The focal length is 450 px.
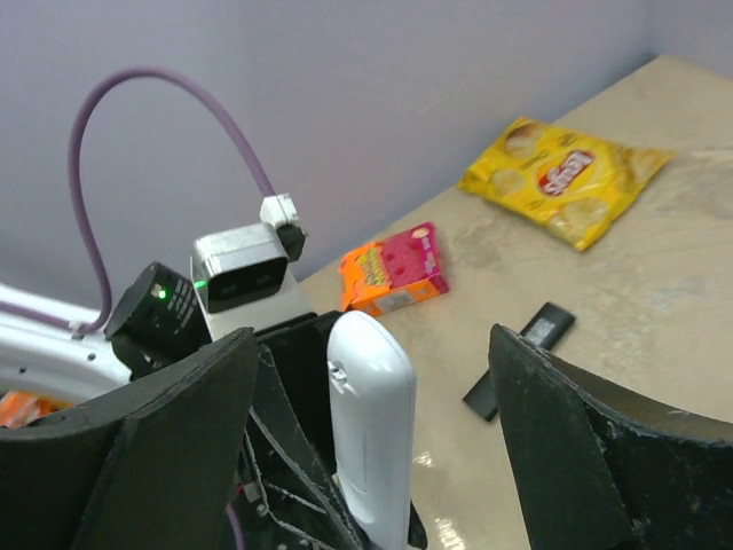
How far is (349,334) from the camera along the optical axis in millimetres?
166

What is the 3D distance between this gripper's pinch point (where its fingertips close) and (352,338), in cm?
1.7

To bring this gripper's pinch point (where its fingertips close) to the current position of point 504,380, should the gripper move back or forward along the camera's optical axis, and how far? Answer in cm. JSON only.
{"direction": "back", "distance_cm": 1.8}

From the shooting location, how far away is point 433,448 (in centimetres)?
49.4

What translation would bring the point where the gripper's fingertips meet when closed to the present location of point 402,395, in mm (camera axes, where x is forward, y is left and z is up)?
(8, -11, -22)

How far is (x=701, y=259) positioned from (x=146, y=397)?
1.818 feet

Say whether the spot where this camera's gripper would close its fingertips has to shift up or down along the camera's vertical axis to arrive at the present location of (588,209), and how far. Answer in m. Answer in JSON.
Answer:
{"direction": "up", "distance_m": 0.107}

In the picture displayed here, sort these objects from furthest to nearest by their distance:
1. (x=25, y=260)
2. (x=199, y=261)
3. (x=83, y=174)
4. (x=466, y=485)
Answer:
(x=25, y=260) → (x=83, y=174) → (x=466, y=485) → (x=199, y=261)

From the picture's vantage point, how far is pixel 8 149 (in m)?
0.544

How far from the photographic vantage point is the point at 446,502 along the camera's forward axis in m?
0.455

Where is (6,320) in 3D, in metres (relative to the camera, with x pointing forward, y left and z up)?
(0.340, 0.282, -0.029)

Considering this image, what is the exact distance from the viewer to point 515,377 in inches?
4.77

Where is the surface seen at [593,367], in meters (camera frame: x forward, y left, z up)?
(0.464, -0.226, -0.088)

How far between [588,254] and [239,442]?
1.677ft

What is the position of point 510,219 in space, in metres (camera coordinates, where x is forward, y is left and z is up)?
(0.631, -0.189, 0.088)

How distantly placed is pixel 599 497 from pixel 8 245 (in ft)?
2.538

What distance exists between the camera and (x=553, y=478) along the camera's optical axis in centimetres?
9.6

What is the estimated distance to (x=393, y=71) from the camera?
2.037 ft

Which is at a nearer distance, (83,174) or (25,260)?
(83,174)

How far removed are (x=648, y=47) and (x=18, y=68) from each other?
0.867 m

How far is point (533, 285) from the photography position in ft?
1.814

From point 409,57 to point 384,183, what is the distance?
19.0cm

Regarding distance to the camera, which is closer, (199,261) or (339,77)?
(199,261)

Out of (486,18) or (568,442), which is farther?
(486,18)

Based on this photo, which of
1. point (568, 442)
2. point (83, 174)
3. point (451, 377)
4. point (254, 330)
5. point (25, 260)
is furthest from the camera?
point (25, 260)

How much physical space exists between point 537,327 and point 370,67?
0.404 m

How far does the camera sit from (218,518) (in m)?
0.114
